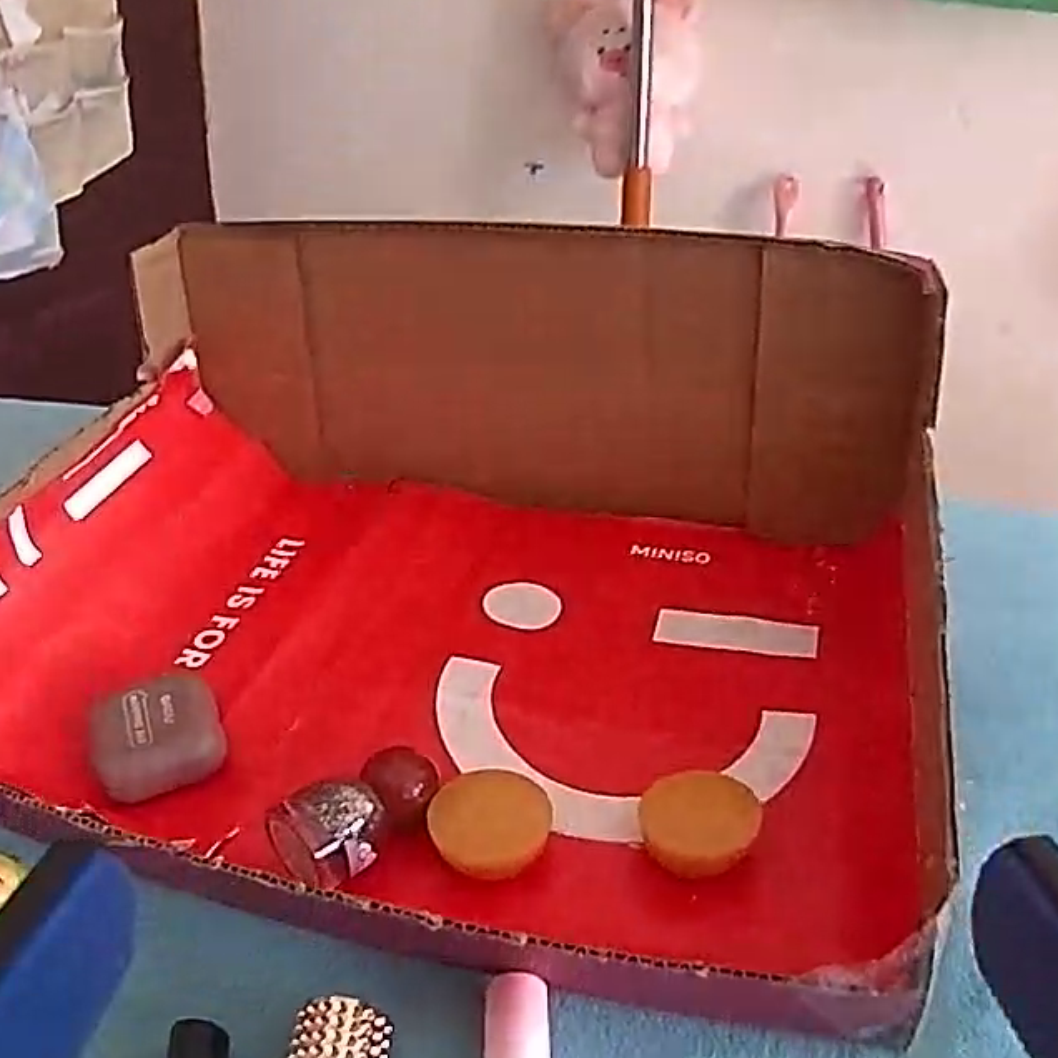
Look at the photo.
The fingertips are 14.5 cm off the table.
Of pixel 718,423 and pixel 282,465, pixel 718,423 is higher.
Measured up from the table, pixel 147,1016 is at 0.0 cm.
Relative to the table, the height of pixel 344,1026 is 2.3 cm.
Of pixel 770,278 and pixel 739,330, pixel 739,330 is lower.
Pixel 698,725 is 0.0 cm above the table.
